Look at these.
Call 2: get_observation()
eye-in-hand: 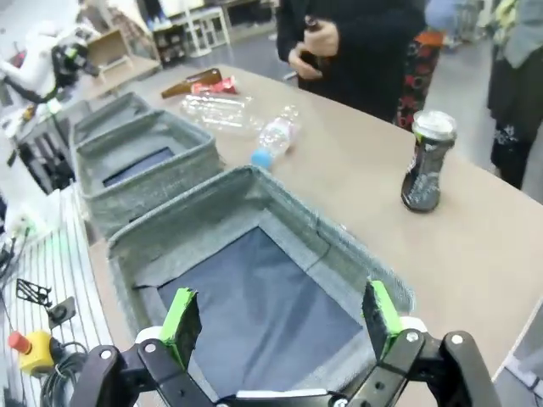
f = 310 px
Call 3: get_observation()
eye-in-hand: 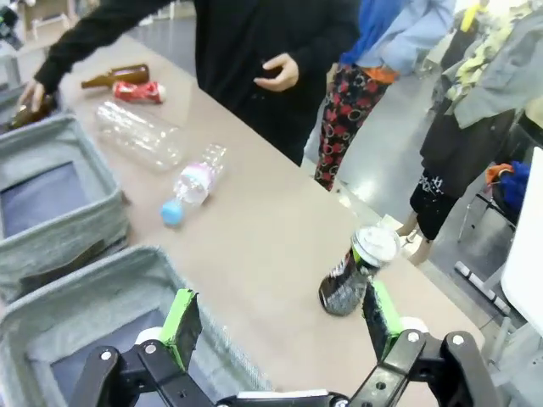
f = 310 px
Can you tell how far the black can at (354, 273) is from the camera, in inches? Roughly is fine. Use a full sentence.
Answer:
Along the camera's viewing axis, the black can at (354, 273) is 13 inches out.
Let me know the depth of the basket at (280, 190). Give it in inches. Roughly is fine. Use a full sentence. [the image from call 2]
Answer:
The range from the camera to the basket at (280, 190) is 14 inches.
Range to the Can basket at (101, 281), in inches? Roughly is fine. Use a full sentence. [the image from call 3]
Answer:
The distance from the camera to the Can basket at (101, 281) is 12 inches.
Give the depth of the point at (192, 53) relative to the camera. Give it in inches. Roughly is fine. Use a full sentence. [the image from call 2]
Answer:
The point at (192, 53) has a depth from the camera of 177 inches.
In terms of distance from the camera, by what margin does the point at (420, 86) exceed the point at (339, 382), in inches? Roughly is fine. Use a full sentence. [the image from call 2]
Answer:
Relative to the point at (339, 382), the point at (420, 86) is further back by 38 inches.
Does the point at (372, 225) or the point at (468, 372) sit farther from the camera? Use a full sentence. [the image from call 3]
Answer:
Measured from the camera, the farther of the point at (372, 225) and the point at (468, 372) is the point at (372, 225).
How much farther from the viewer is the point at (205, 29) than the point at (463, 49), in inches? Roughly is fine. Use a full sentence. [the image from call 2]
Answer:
Subtracting the depth of the point at (463, 49) from that of the point at (205, 29) gives 36 inches.
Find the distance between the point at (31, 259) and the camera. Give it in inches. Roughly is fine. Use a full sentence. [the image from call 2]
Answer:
The point at (31, 259) has a depth from the camera of 27 inches.
